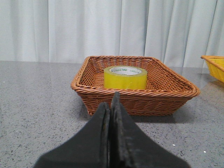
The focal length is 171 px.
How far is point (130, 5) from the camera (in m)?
0.715
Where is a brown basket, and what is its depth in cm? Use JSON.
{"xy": [135, 93], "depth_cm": 29.4}
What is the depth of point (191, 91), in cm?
31.2
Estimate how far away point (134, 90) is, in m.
0.302
